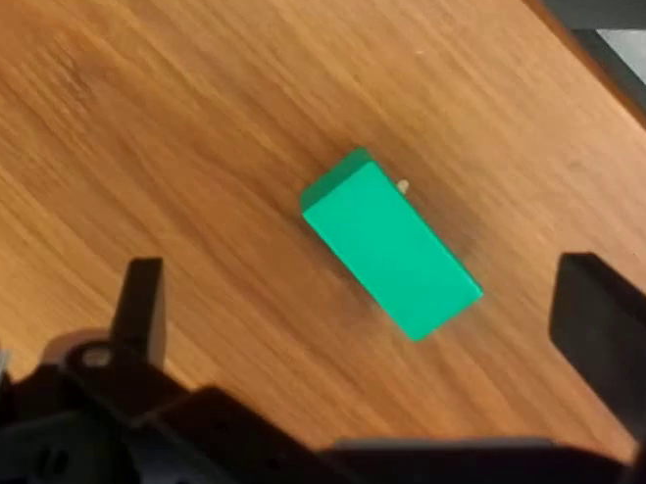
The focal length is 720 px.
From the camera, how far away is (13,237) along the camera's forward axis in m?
0.264

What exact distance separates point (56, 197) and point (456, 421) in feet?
0.585

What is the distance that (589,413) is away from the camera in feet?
0.983

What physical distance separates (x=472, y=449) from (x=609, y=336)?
0.058 m

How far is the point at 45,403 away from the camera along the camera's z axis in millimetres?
108

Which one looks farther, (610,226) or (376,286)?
(610,226)

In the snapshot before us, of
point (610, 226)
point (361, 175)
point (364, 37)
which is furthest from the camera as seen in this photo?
point (610, 226)

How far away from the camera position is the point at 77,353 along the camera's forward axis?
0.363ft

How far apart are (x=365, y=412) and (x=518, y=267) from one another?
8.2cm

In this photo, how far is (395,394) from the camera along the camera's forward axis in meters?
0.291

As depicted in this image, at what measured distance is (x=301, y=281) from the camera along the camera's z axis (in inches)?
10.84

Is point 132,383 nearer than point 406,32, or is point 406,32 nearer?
point 132,383

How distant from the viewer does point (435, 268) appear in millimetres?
245

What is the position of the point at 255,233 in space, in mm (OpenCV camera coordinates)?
(-26, -3, 269)

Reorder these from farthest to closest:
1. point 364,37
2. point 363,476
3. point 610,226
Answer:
point 610,226
point 364,37
point 363,476

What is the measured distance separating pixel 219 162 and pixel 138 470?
0.581ft

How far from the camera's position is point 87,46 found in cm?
24.8

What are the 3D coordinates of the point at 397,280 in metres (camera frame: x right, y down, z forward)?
(0.024, 0.013, 0.247)

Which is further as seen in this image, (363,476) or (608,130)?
(608,130)

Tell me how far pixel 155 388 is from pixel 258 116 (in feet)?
0.561

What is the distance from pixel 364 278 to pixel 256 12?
101 millimetres

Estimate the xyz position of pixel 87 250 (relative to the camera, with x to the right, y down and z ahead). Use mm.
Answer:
(-90, 3, 266)

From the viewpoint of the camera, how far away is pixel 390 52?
0.257m
